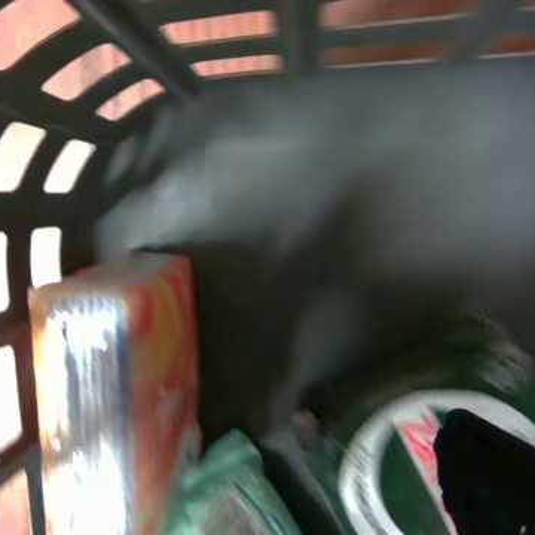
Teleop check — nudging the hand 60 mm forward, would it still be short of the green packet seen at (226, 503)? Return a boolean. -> false
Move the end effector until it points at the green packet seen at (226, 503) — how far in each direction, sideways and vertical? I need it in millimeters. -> 6 right, 58 down
